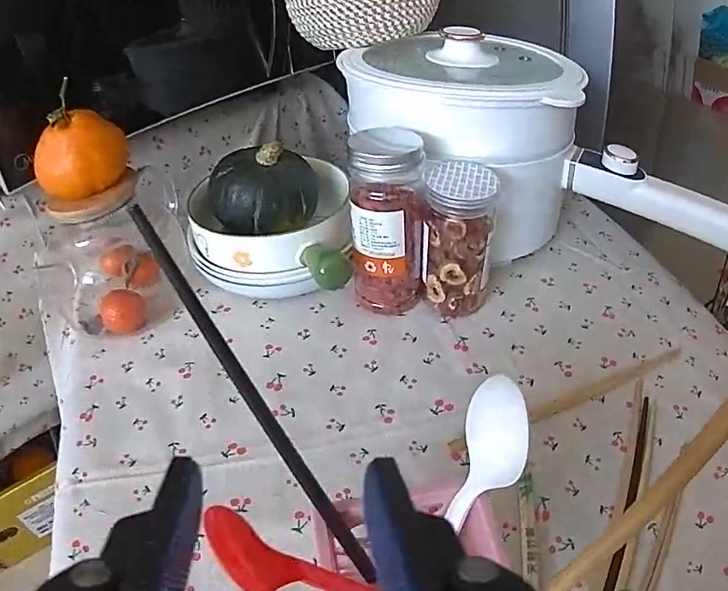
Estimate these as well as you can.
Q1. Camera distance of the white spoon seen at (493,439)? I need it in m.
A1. 0.196m

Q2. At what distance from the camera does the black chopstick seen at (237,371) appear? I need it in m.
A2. 0.167m

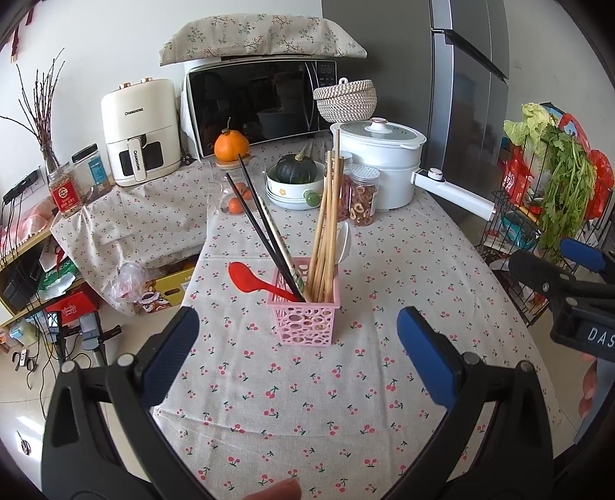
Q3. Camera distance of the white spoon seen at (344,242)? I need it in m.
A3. 0.261m

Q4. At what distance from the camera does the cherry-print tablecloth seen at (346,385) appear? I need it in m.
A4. 0.249m

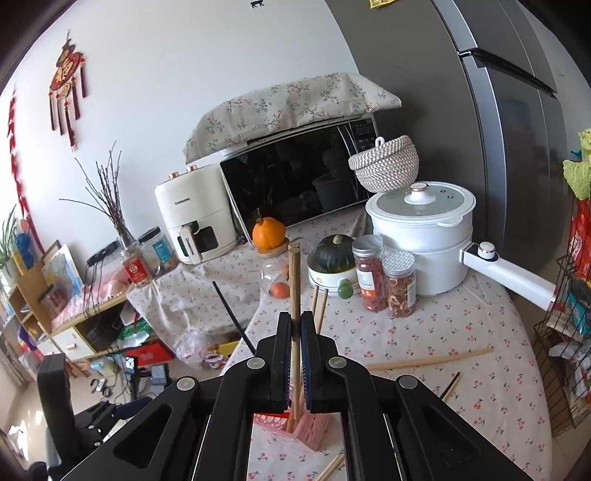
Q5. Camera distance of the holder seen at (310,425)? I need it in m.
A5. 0.220m

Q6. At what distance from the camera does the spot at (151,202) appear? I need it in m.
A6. 0.802m

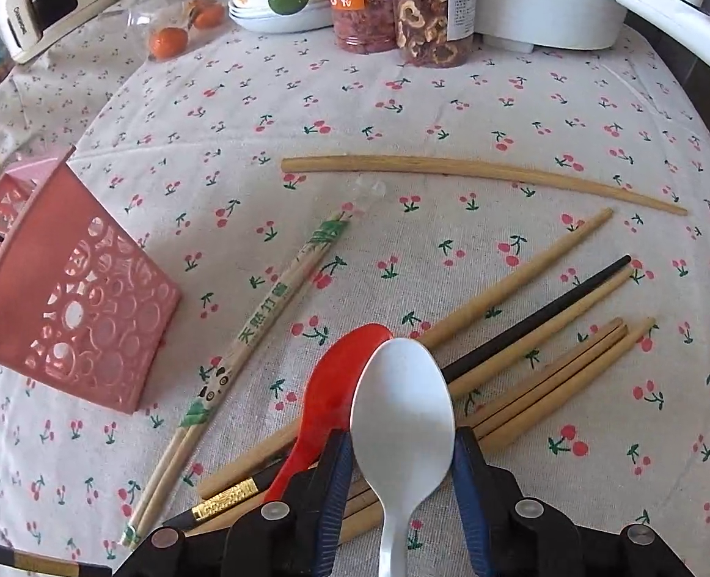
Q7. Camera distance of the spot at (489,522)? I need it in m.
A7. 0.066m

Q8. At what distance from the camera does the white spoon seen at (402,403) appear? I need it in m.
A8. 0.116m

